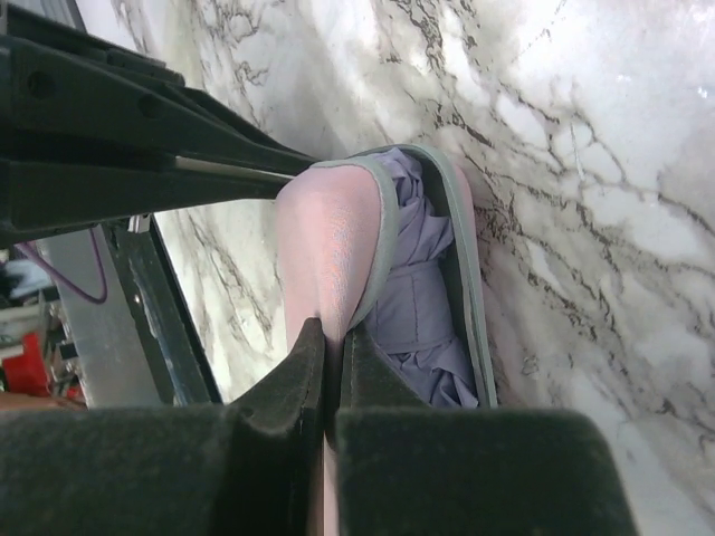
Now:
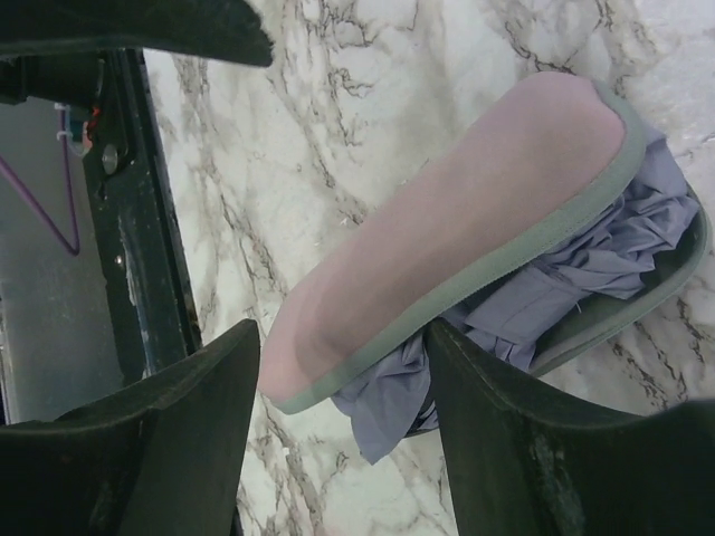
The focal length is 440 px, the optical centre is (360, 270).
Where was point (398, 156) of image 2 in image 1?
[301, 132]
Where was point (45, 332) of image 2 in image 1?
[109, 377]
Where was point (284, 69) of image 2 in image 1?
[204, 81]
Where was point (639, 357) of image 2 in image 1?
[554, 282]
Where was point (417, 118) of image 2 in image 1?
[307, 88]
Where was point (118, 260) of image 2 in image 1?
[137, 299]
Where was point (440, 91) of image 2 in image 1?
[318, 53]
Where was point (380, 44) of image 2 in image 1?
[264, 26]
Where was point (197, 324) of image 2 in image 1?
[201, 343]
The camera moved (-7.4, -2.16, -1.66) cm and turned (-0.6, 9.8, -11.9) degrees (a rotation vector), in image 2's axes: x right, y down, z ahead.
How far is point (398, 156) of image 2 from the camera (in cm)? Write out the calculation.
In image 1: (301, 132)
Lens distortion: small
With the camera's turn undone = (301, 132) rotated by (0.6, -9.8, 11.9) degrees = (254, 105)
Disparity in x = 254 - 398 = -144 px
Pixels from centre = 254 - 360 = -106 px
Depth = (focal length * move right - pixels from centre * move ahead) / disparity = (440 * (-7.4) - (-106) * (-1.66)) / (-144) = (-3256 - 175.96) / (-144) = -3431.96 / (-144) = 23.8 cm
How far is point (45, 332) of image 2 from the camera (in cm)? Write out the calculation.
In image 1: (109, 377)
Lens distortion: small
With the camera's turn undone = (109, 377) rotated by (0.6, -9.8, 11.9) degrees = (-21, 316)
Disparity in x = -21 - 45 = -66 px
Pixels from centre = -21 - 360 = -381 px
Depth = (focal length * move right - pixels from centre * move ahead) / disparity = (440 * (-7.4) - (-381) * (-1.66)) / (-66) = (-3256 - 632.46) / (-66) = -3888.46 / (-66) = 58.9 cm
